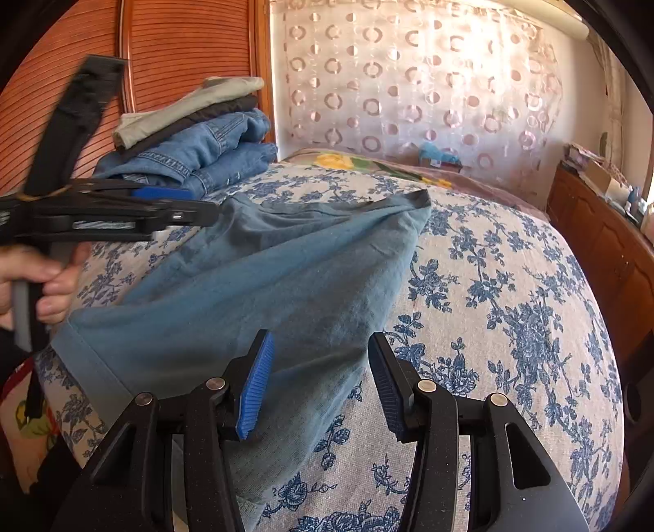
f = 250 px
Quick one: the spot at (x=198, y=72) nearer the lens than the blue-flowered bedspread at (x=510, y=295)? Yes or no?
no

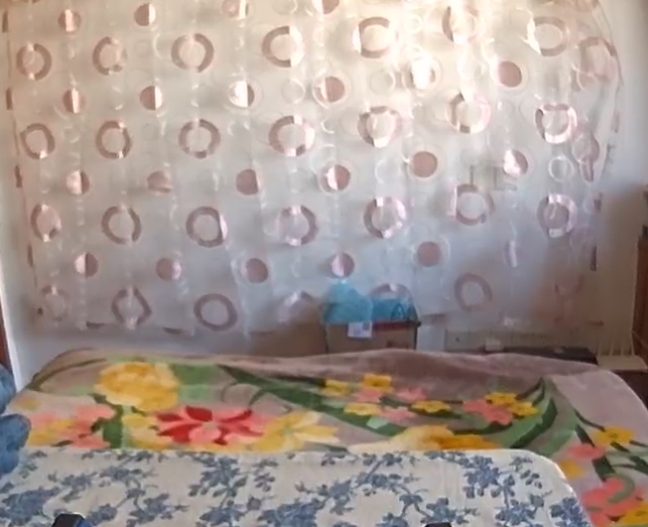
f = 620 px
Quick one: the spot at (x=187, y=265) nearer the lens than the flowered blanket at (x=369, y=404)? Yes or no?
no

